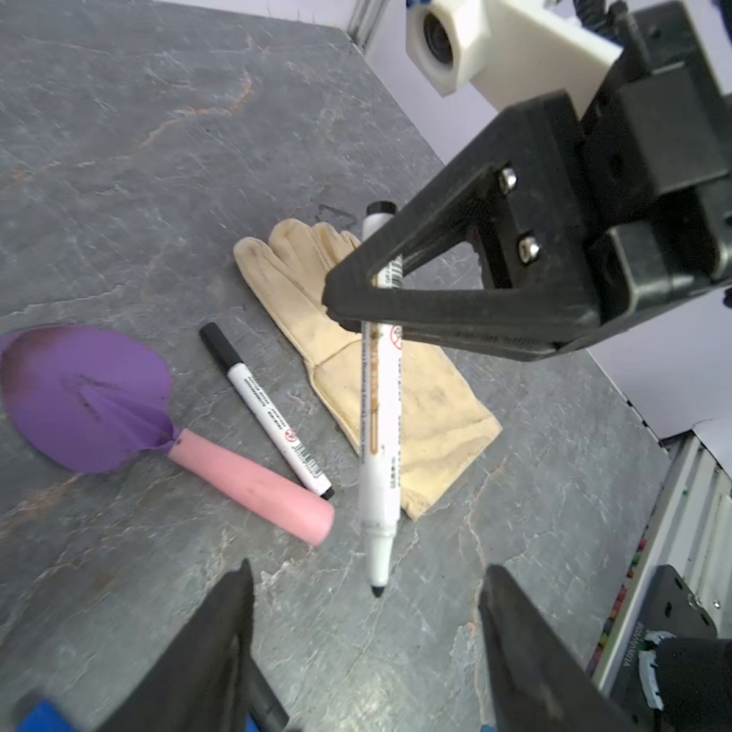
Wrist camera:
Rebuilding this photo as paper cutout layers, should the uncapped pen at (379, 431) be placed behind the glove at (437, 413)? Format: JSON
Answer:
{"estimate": "no"}
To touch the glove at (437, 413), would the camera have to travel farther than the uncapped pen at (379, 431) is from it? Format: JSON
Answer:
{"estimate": "yes"}
